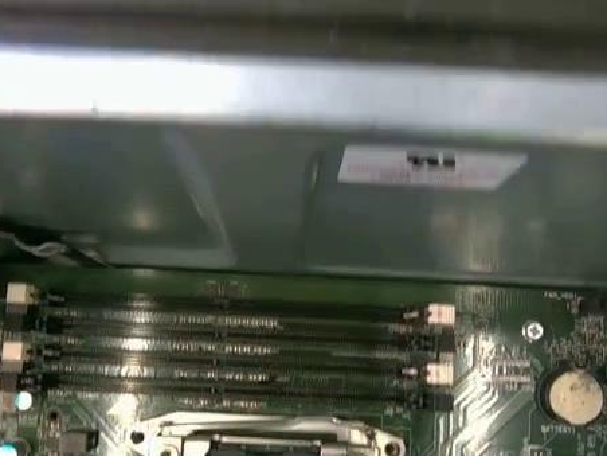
If we cropped this photo down to only its right half, would the coin battery at pixel (574, 396) still be in it? Format: JSON
Answer:
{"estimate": "yes"}
With pixel x increasing to the right, is the coin battery at pixel (574, 396)'s x-coordinate minus the image centre's x negative or positive? Format: JSON
Answer:
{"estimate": "positive"}
